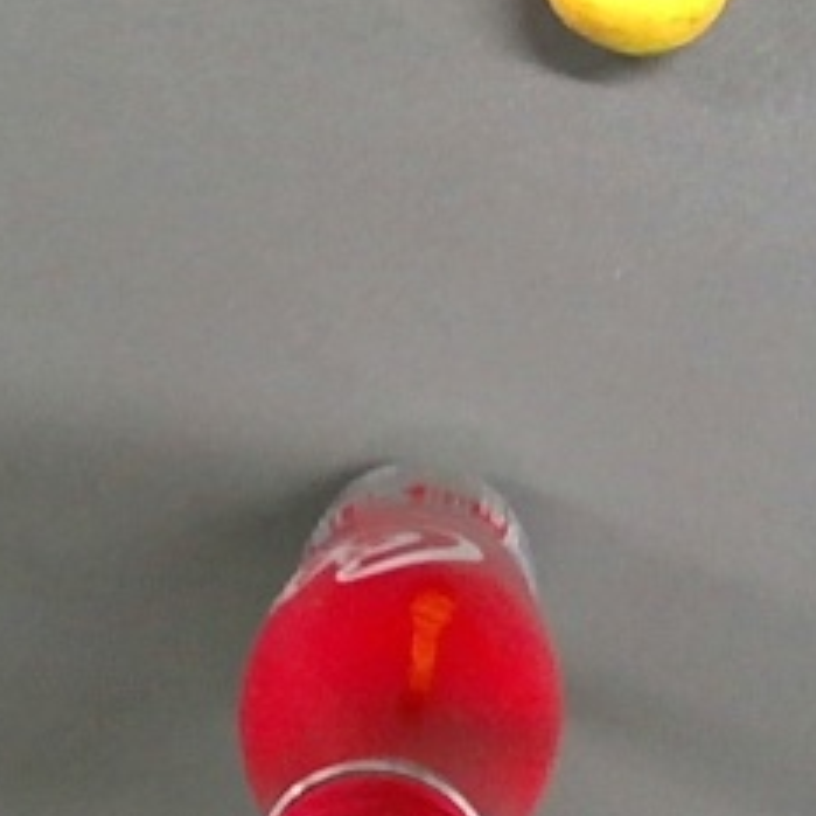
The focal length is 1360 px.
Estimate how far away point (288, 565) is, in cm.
33.2
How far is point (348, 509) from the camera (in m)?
0.270
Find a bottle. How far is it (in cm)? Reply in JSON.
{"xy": [404, 695], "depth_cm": 17.7}
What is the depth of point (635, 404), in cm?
32.4
